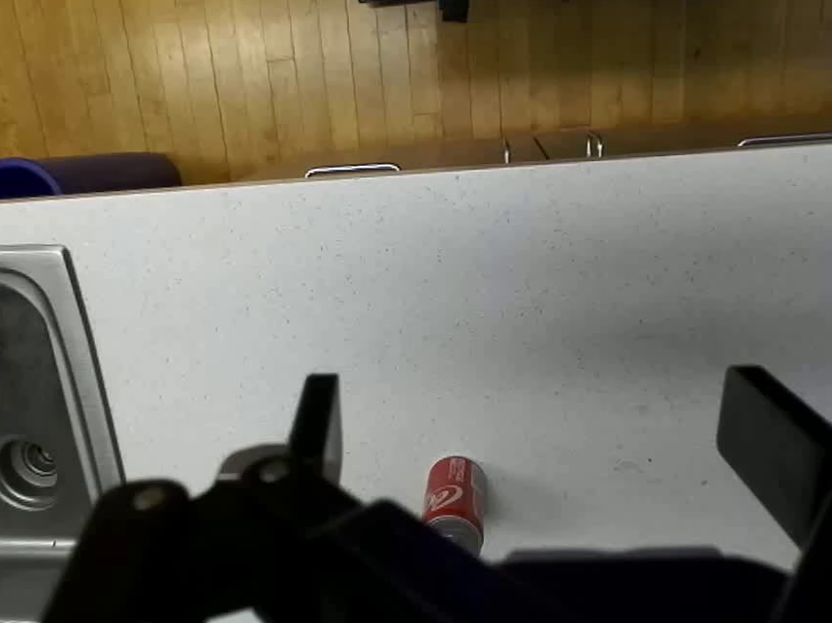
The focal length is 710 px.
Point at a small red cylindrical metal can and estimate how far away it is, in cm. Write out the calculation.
Position in the image: (453, 513)
Edges: (424, 501), (483, 506)
Apparent span = sqrt((483 - 424)**2 + (506 - 501)**2) = 59 px
Real span ~ 5.4 cm
Depth = focal length * real span / apparent span = 710 * 5.4 / 59 = 65.0 cm
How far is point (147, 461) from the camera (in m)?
0.752
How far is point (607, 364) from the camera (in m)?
0.655
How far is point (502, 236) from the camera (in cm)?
62.8
